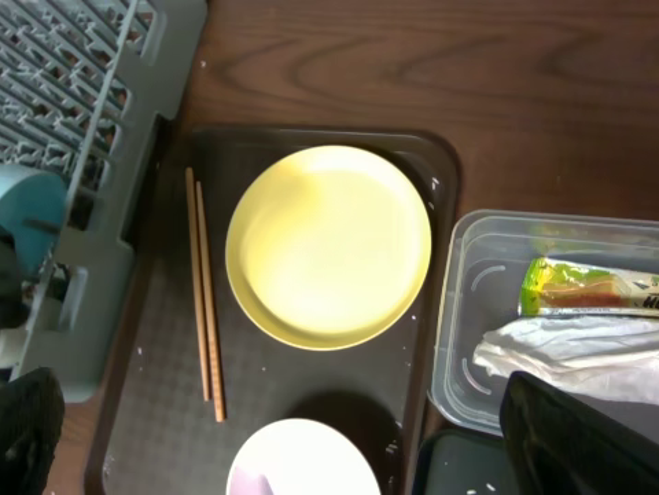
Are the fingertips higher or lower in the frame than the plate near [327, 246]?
lower
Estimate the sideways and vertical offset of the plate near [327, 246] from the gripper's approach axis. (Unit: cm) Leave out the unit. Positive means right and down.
[4.5, 10.2]
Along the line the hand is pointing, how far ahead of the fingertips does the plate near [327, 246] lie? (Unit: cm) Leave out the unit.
30.4
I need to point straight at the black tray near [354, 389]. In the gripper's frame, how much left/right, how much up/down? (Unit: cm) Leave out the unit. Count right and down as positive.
[6.5, 19.6]
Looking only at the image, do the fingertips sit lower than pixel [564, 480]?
no
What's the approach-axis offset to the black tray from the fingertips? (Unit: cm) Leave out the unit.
22.1
